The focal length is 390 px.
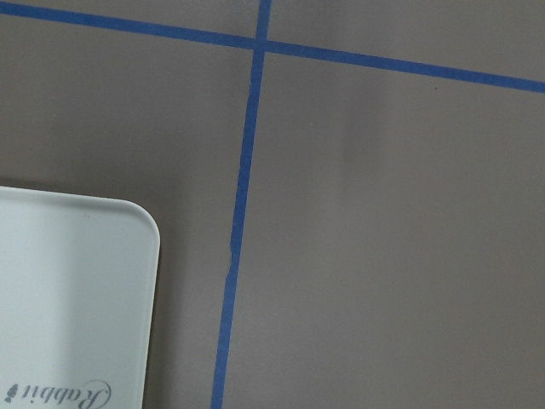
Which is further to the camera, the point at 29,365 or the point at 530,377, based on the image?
the point at 530,377

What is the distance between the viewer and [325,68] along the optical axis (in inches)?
13.81

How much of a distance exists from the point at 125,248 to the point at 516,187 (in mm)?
361

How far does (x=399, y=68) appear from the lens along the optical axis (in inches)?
14.00

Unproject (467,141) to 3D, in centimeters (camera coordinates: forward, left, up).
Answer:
(36.3, -17.9, 5.7)

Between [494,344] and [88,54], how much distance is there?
0.453 meters

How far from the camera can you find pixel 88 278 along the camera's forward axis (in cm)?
34.0

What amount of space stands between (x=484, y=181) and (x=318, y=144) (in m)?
0.159

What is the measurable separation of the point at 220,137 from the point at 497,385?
1.148ft

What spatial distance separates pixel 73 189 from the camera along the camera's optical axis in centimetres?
33.9

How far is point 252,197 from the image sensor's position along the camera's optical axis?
1.150 feet

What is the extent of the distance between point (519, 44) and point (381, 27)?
5.16 inches

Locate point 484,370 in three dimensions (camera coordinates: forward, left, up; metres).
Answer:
(0.372, -0.202, -0.159)

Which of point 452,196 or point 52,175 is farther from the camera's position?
point 452,196

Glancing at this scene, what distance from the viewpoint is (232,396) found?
1.166 feet

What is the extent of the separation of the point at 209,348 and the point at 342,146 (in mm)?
217

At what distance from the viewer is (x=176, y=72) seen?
1.121 ft

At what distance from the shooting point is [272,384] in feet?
1.174

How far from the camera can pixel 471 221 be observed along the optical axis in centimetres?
36.6

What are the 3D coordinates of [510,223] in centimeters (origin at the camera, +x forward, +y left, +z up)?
(36.9, -22.4, -1.9)
